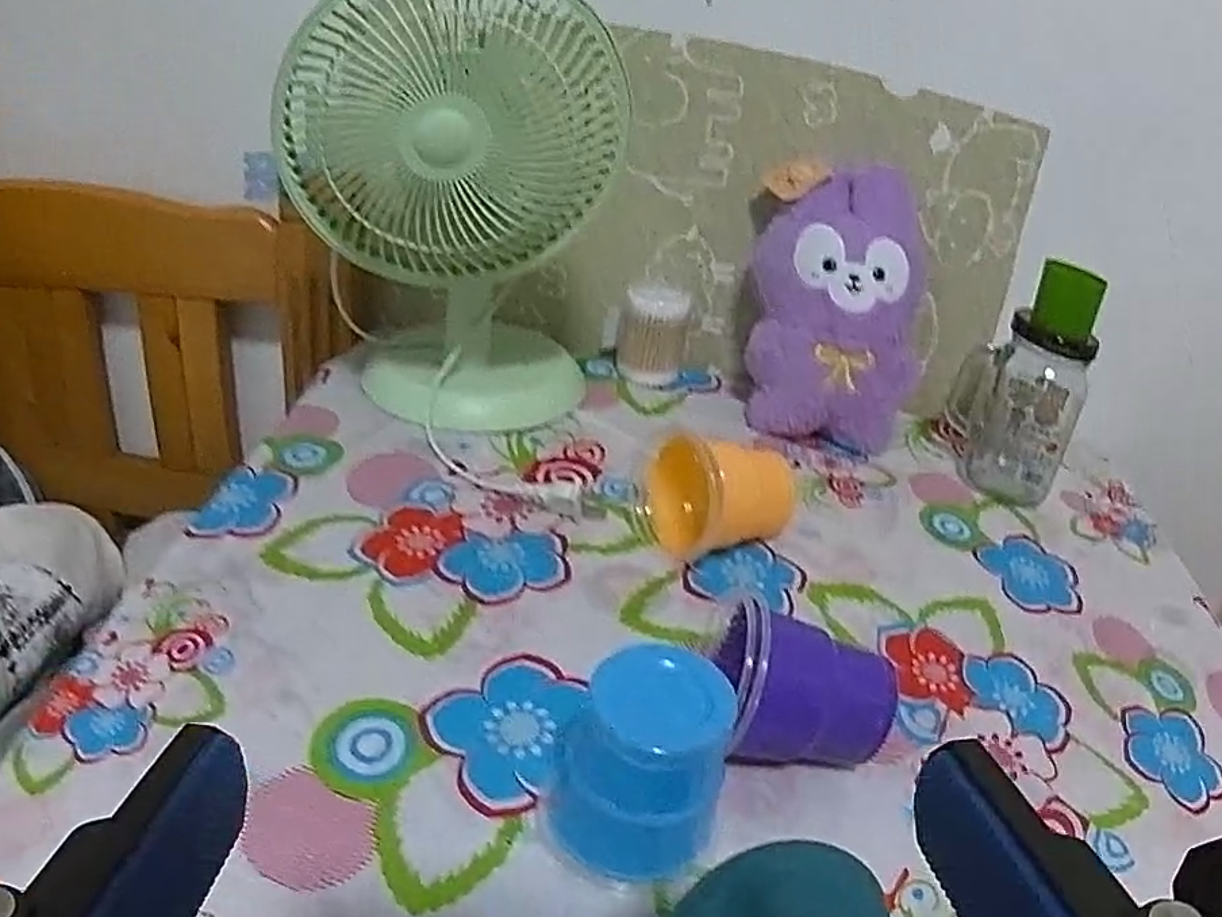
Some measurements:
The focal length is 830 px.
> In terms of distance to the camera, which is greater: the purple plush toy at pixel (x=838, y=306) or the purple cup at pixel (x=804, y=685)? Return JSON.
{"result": "purple plush toy"}
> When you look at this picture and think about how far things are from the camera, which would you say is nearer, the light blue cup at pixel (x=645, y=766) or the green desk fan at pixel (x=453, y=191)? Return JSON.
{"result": "light blue cup"}
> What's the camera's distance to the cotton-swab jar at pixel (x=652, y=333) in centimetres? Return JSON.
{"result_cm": 66.8}
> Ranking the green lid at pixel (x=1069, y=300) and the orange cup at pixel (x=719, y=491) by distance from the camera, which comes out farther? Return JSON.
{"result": "green lid"}
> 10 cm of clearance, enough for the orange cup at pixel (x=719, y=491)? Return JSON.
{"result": true}
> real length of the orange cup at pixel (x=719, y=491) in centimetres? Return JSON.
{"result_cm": 9.2}
